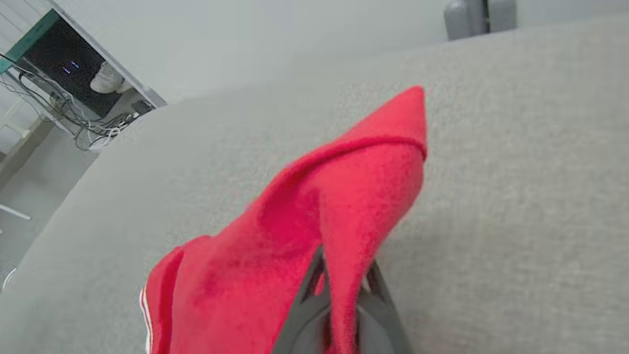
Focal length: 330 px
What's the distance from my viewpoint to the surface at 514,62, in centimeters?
~23.6 centimeters
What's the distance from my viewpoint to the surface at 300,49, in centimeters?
~76.9 centimeters
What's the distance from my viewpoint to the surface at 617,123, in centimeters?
~16.6 centimeters
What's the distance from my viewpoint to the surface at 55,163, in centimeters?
~209.6 centimeters
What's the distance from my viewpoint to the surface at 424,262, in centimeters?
~16.4 centimeters
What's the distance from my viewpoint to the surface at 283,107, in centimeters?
~35.9 centimeters
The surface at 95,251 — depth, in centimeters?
~35.6 centimeters
